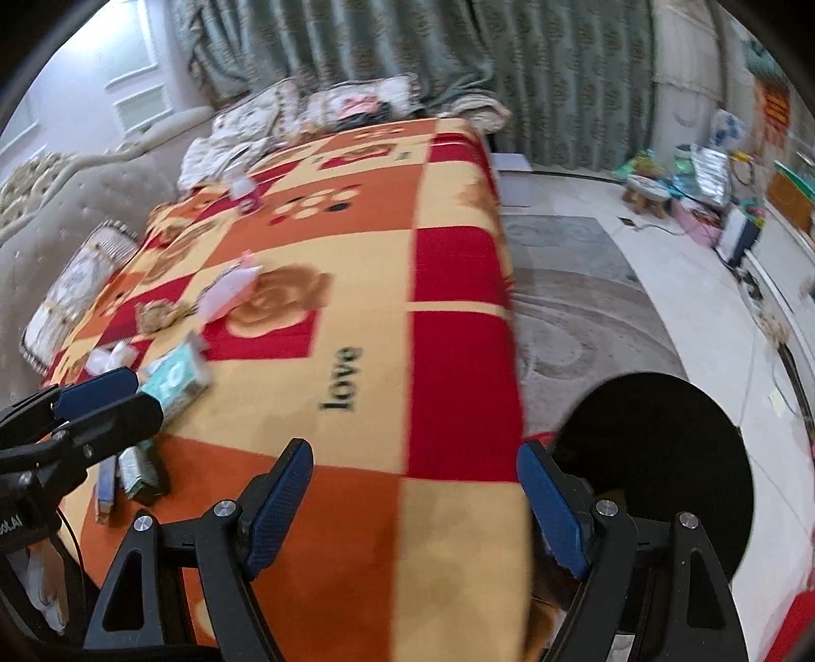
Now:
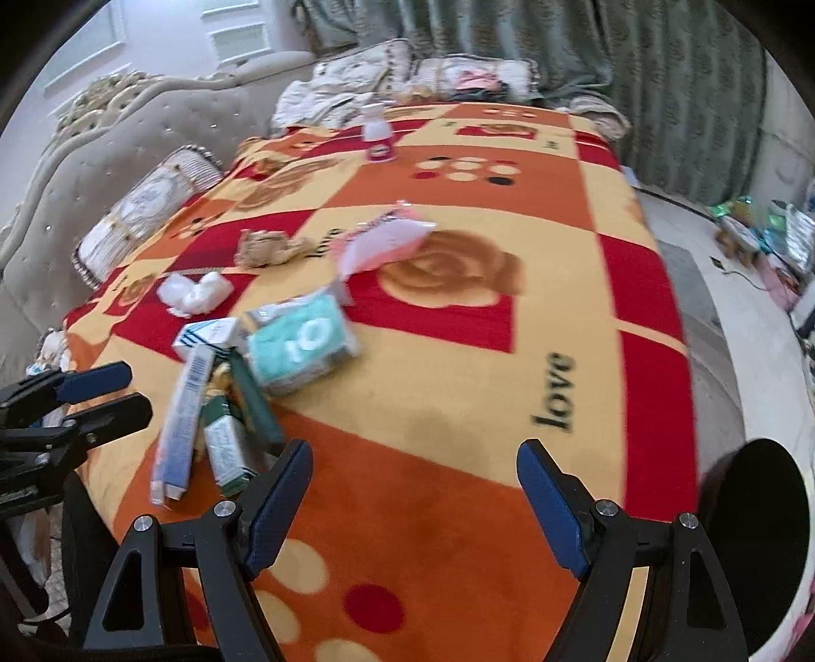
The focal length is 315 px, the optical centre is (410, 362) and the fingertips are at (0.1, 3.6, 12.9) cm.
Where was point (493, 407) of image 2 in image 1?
[291, 402]
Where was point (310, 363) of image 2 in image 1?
[175, 396]
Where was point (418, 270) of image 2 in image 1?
[254, 308]
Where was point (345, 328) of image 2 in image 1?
[195, 366]
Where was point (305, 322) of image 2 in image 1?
[171, 367]
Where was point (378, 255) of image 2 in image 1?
[224, 304]
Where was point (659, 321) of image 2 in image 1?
[465, 291]
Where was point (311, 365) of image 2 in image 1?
[176, 397]
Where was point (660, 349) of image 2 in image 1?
[461, 316]
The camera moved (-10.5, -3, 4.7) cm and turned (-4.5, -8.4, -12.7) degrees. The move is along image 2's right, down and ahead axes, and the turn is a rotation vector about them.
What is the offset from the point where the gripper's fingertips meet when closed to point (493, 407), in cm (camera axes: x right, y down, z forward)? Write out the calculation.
Match in image 1: (291, 402)
Lens distortion: too large to triangulate
Estimated depth ≈ 18.0 cm
Right of the camera ≈ 4.9 cm
Down from the camera ≈ 2.7 cm
Offset = (right, down, depth) - fingertips = (4.9, 2.7, 18.0) - (0.1, 3.6, 12.9) = (4.8, -0.9, 5.1) cm
Is that point where the fingertips would close? no
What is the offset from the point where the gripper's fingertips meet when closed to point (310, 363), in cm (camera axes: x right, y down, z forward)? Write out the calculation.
Match in image 1: (175, 396)
Lens distortion: too large to triangulate
Estimated depth ≈ 19.3 cm
Right of the camera ≈ -6.3 cm
Down from the camera ≈ 0.1 cm
Offset = (right, down, depth) - fingertips = (-6.3, 0.1, 19.3) - (0.1, 3.6, 12.9) = (-6.4, -3.5, 6.4) cm
Is that point where the fingertips would close? no
